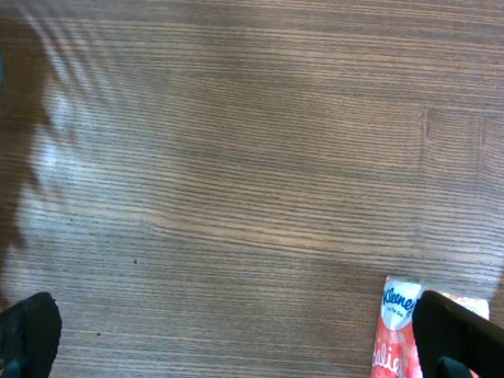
(1) Gripper vs the small red packet in the camera picture: move up or move down to point straight at it?
Solution: Down
(2) Tell me whether the jaws would still fall short of the small red packet once pushed 10 centimetres along their axis. (Y/N)
Solution: N
(3) Is the gripper to the left of the small red packet in the image? (Y/N)
Solution: Y
